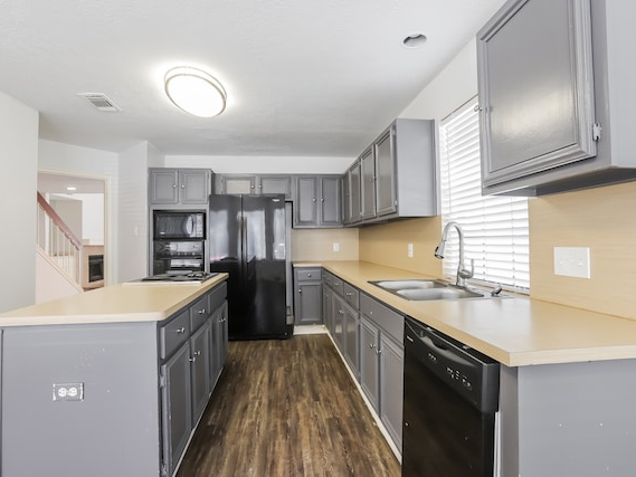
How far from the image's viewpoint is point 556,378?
2.72 ft

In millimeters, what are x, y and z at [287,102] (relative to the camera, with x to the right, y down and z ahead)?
(-262, -1201, 2894)

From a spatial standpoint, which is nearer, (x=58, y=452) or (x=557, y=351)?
(x=557, y=351)

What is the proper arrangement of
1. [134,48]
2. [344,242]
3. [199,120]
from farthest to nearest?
[344,242] > [199,120] > [134,48]

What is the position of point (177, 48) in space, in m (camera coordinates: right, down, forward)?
(-0.88, -1.19, 2.08)

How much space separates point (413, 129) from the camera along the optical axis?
243cm

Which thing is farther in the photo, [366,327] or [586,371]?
[366,327]

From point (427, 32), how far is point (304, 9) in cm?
74

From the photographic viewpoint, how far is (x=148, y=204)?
4120 millimetres

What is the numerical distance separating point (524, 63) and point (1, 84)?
11.6 feet

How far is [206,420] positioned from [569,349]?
216 centimetres

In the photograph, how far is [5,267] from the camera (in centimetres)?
275

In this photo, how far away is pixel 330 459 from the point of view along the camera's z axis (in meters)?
1.78

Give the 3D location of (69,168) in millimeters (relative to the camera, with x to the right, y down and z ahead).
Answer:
(-3026, -861, 4098)

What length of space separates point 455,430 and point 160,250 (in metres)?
3.91

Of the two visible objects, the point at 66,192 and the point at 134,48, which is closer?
the point at 134,48

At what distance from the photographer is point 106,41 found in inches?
80.0

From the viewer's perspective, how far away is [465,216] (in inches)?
83.8

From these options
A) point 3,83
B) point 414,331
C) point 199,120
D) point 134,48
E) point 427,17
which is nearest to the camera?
point 414,331

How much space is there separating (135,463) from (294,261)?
3329 millimetres

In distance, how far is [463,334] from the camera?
3.23 ft

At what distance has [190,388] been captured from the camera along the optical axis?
186 centimetres

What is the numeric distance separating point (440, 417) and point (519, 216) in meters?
1.09
